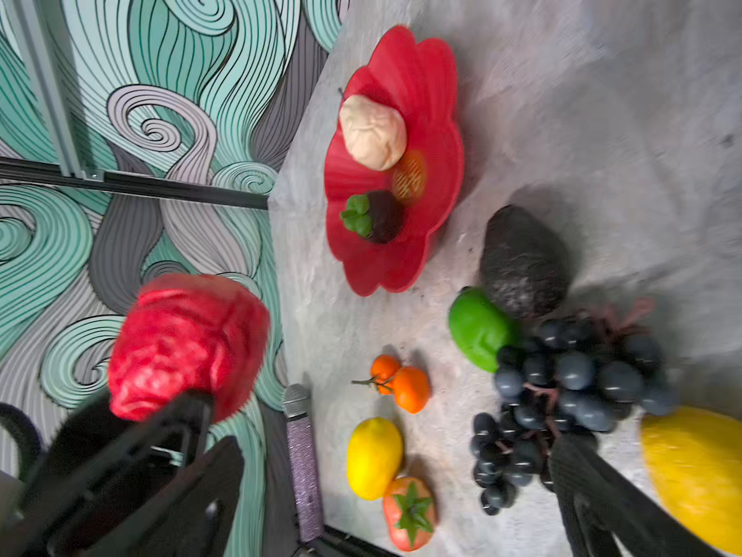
Would you say the yellow plastic lemon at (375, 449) is farther from the viewer than the glittery microphone, or closer to the viewer?
closer
Is the measured width of the yellow plastic lemon below 3 centimeters? Answer yes or no.
No.
The yellow plastic lemon is the goal: which vertical direction on screen gets the red fruit bowl at (409, 74) there?
down
Taking the glittery microphone as the reference, is the red fruit bowl at (409, 74) closer or farther from the camera's point of view?
closer
